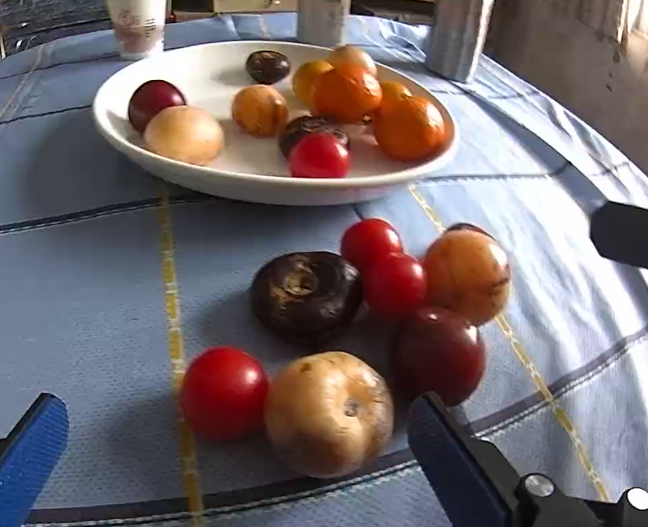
the paper cup at (137, 20) camera distance: 370 mm.
the dark maroon fruit at (439, 354) camera distance: 142 mm.
the can at (323, 13) camera distance: 447 mm.
the tan fruit at (330, 413) camera distance: 118 mm.
